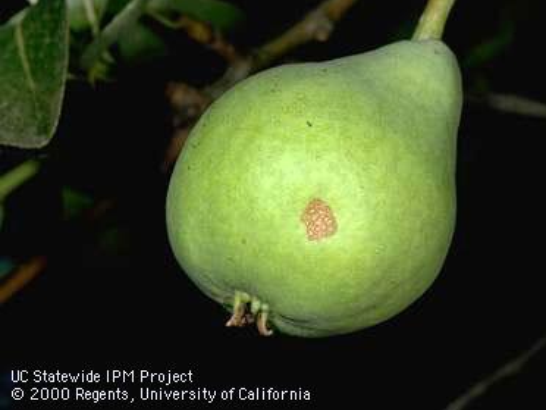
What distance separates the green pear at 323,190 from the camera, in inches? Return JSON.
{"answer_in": 10.0}
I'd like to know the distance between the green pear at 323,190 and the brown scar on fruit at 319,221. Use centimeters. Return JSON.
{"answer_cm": 0.6}
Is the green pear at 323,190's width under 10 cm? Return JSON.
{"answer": true}
